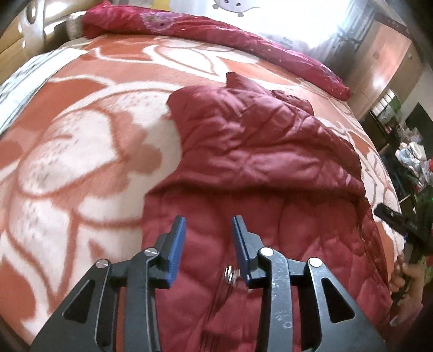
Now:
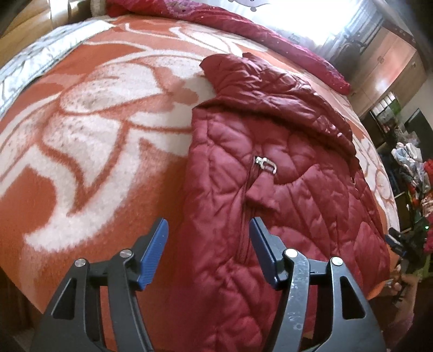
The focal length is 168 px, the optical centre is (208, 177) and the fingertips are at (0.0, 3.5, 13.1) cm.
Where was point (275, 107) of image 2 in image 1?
[262, 177]
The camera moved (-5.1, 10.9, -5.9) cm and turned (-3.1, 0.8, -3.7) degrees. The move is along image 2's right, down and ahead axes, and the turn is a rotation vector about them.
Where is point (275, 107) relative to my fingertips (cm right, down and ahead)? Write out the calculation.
In image 1: (262, 177)
Lens distortion: too large to triangulate
Depth ≈ 24.2 cm
Right of the camera ≈ 11.0 cm
Down from the camera ≈ -11.5 cm
From the fingertips = (right, down, depth) - fingertips = (11.0, -11.5, 24.2) - (0.0, 3.5, 13.1) = (11.0, -15.0, 11.1) cm
Is that point where the fingertips would close? no
